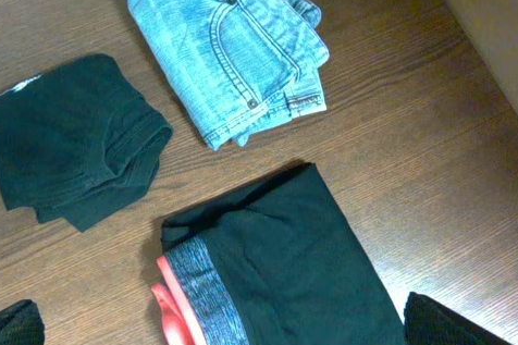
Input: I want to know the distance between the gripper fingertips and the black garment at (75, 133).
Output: about 288 millimeters
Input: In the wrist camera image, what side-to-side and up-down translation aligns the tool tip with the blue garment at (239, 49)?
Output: 29 millimeters right, 53 millimeters up
